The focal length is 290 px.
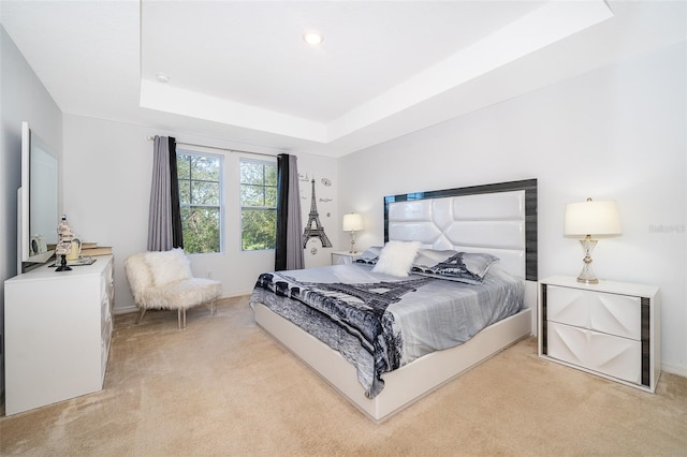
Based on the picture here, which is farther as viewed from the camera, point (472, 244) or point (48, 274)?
point (472, 244)

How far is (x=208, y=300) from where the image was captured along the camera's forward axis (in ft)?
11.3

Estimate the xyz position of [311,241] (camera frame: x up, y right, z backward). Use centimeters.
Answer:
(-25, -60, -553)

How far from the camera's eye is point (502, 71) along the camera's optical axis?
8.38ft

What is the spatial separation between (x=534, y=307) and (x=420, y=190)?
1.96 m

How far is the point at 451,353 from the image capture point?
2.17m

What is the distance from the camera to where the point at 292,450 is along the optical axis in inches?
60.9

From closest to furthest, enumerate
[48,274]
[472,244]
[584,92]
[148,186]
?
1. [48,274]
2. [584,92]
3. [472,244]
4. [148,186]

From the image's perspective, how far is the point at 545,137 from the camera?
292 centimetres

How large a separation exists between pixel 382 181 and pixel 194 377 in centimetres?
363

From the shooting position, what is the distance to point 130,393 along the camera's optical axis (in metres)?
2.06

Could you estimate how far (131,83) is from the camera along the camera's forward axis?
283cm

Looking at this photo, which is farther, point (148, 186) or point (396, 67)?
point (148, 186)

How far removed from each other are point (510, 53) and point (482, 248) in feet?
6.26

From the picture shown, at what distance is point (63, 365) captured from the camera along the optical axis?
1.97m

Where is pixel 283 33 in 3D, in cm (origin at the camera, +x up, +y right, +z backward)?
(164, -50, -248)

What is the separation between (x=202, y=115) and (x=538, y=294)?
413 cm

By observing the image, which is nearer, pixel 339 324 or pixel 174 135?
pixel 339 324

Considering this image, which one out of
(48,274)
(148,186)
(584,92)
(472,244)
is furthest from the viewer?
(148,186)

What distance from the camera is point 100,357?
209 centimetres

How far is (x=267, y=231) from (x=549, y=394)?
4279mm

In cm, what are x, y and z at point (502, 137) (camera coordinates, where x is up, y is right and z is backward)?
(100, 176, -323)

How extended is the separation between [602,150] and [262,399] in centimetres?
343
